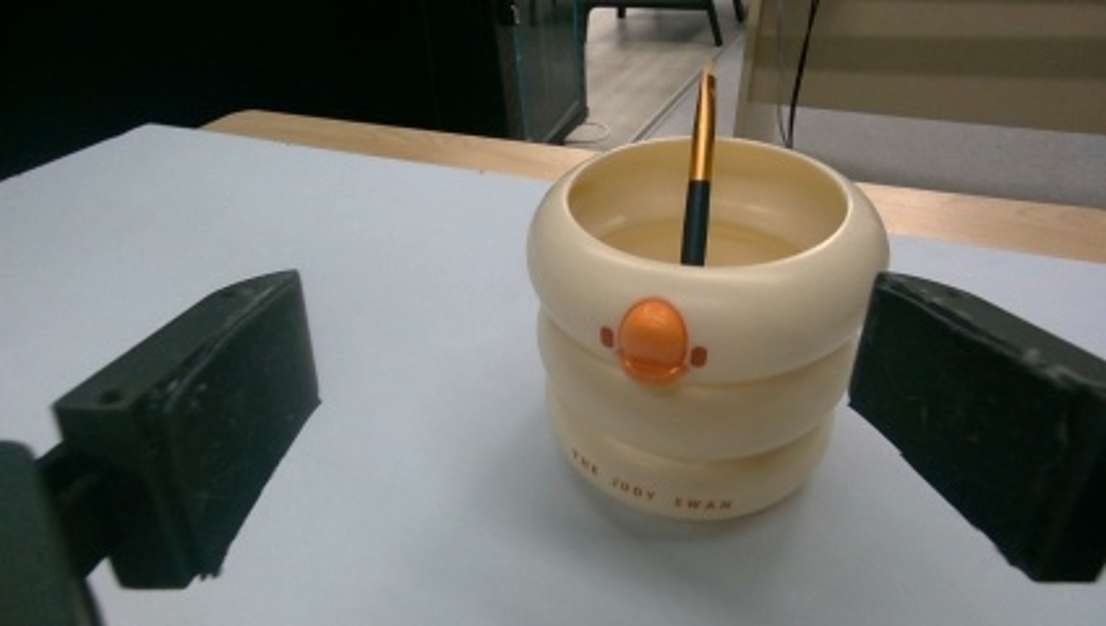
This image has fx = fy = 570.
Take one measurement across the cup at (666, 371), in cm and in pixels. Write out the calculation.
True size ≈ 12.6 cm
Edge pixels: (623, 501), (743, 142)
Size in pixels = sqrt((743 - 623)^2 + (501 - 142)^2) = 379 px
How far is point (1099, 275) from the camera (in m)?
0.27
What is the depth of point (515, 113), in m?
1.60
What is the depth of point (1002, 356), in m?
0.07
